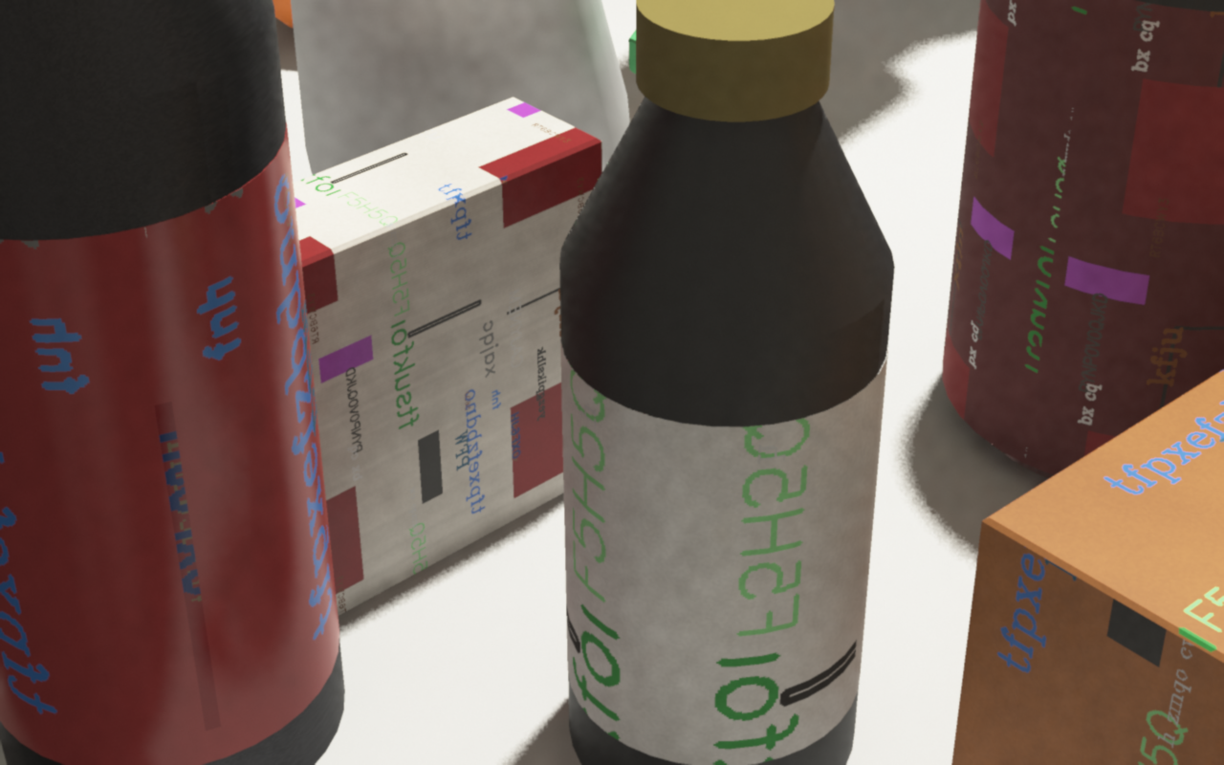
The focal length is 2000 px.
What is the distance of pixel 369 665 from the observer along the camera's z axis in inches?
15.66

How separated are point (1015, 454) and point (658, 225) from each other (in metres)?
0.167

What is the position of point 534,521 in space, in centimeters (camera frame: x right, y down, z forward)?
(-1.7, 3.0, 43.7)

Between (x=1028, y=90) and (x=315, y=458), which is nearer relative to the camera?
(x=315, y=458)

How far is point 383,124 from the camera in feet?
1.497

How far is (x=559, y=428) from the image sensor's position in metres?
0.434

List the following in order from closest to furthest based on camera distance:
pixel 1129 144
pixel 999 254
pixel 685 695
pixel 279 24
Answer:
pixel 685 695 → pixel 1129 144 → pixel 999 254 → pixel 279 24

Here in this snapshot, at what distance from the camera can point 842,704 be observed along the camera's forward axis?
14.19 inches

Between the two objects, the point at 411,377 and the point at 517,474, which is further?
the point at 517,474

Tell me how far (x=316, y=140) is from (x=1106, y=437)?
20.3cm

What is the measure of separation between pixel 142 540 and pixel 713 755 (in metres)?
0.106

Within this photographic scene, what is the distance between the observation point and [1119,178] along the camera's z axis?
1.302 feet

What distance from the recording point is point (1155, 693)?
304mm

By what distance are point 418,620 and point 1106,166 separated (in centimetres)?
16.6

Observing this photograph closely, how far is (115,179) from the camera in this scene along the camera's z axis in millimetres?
290

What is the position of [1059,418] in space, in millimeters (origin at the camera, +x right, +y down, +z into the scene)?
(97, 8, 432)

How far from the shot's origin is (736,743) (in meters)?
0.350
